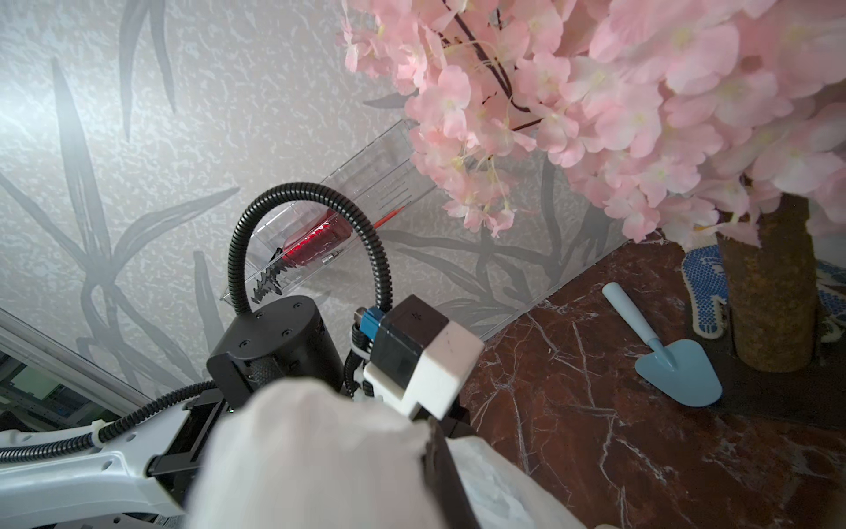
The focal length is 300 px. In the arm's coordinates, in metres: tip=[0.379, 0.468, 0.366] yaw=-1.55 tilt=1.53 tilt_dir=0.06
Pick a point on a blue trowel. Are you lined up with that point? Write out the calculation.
Blue trowel: at (677, 368)
Going straight down, the gripper lands at: (415, 435)
Error right in the image ≈ 0.161 m
Error up in the image ≈ 0.206 m
Image right, in the arm's axes = (cos(yaw), sin(yaw)) = (cos(-1.55), sin(-1.55)) = (0.021, -1.000)
Image up, in the arm's axes = (-sin(yaw), cos(yaw)) = (1.000, 0.021)
Move = error right × image right + error up × image up = 0.161 × (0.021, -1.000) + 0.206 × (1.000, 0.021) = (0.209, -0.157) m
Target = tip + move = (0.379, 0.468) + (0.209, -0.157) = (0.588, 0.311) m
Length of the move = √(0.209² + (-0.157)²) = 0.261 m
Lined up (within 0.02 m)? 0.261 ≥ 0.02, so no
